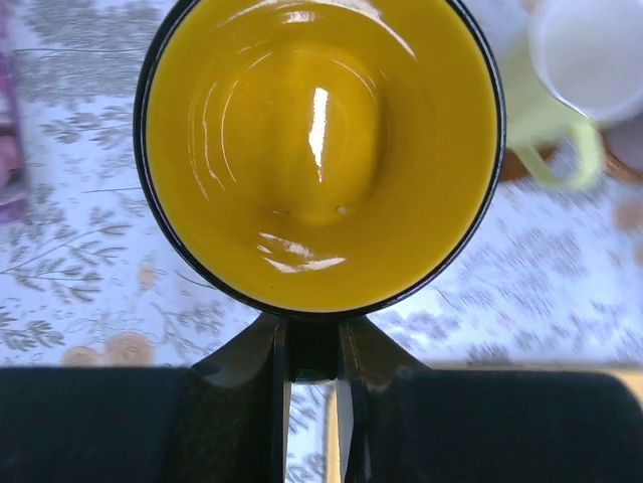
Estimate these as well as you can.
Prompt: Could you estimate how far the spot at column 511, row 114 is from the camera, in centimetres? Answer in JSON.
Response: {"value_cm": 26.6}

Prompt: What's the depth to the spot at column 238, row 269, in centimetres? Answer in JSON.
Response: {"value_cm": 10.8}

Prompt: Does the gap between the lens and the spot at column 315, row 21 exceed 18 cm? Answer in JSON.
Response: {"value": false}

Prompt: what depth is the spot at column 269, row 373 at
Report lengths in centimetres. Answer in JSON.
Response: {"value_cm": 7.6}

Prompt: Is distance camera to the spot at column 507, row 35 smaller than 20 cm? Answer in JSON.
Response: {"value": false}

